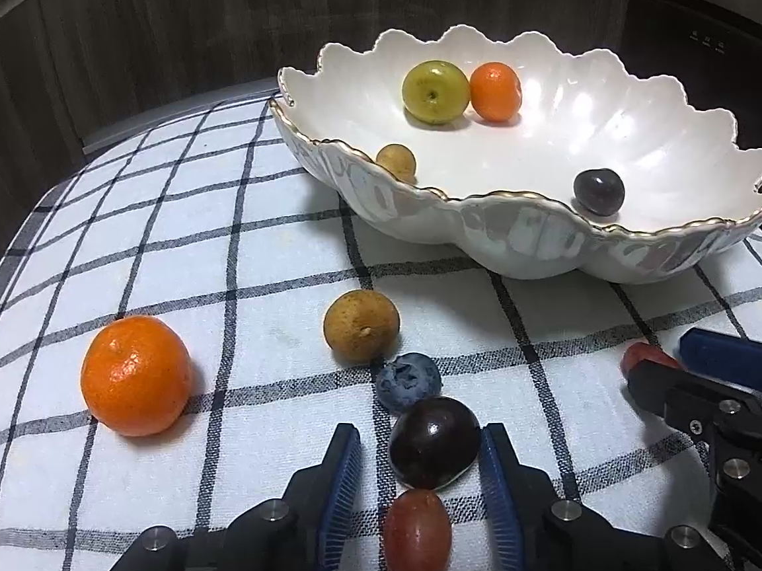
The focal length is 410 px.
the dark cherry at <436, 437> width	28 mm
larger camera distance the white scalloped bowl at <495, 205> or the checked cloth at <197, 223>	the checked cloth
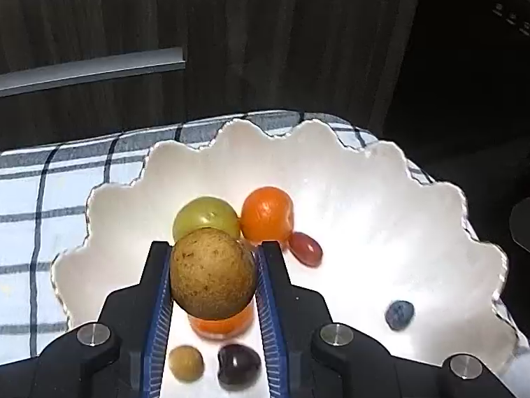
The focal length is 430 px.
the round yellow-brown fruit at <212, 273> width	22 mm
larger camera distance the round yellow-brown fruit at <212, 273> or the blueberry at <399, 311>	the blueberry
